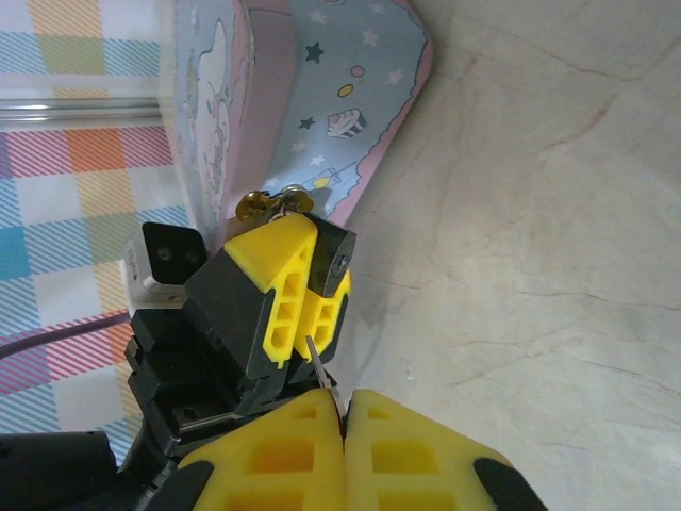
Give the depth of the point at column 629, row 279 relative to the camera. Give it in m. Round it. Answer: 0.12
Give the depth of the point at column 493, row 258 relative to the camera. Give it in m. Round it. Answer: 0.17
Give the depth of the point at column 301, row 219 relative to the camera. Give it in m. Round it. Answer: 0.19
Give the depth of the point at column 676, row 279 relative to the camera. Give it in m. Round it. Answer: 0.11
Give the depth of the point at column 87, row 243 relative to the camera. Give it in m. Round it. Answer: 0.72
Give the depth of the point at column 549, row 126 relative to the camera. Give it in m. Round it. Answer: 0.14
